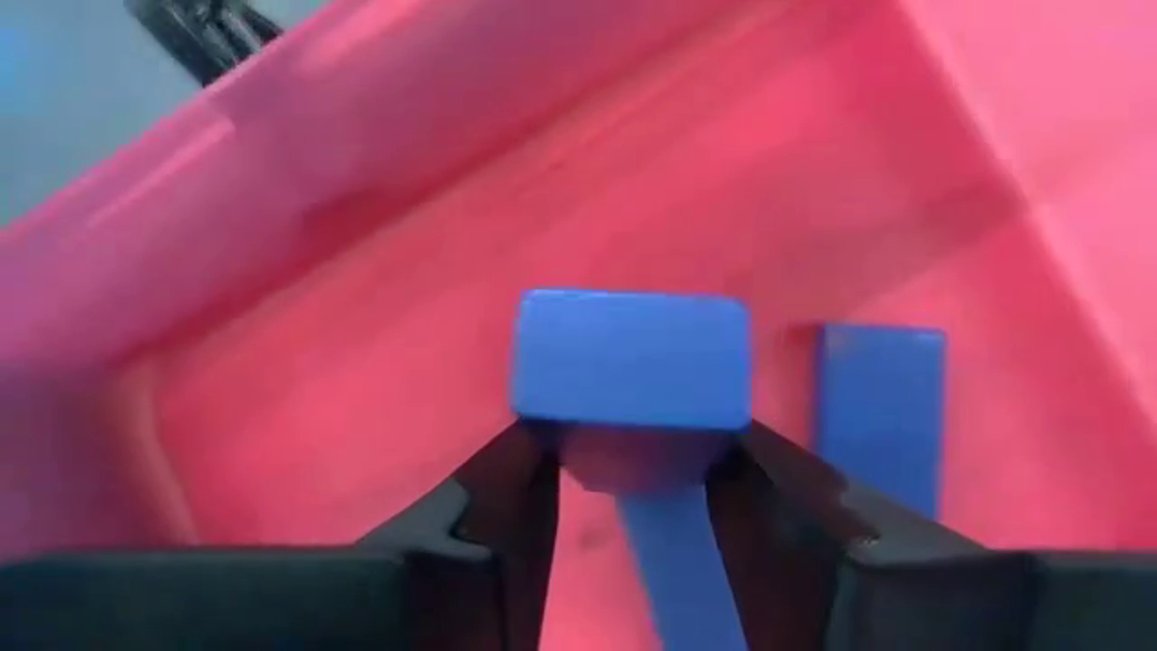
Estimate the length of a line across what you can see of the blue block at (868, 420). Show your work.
Real size ≈ 2.6 cm
Endpoints: (817, 418), (942, 423)
Size in pixels = √((942 − 817)² + (423 − 418)²) = 125 px
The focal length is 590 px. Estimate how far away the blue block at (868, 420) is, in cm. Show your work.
Depth = focal length × real size / size in pixels = 590 × 2.6 / 125 = 12.3 cm
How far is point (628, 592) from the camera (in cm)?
14.4
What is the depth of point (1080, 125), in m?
0.124
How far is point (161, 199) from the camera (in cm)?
11.4
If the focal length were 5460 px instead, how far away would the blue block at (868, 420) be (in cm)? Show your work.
Depth = focal length × real size / size in pixels = 5460 × 2.6 / 125 = 113.6 cm
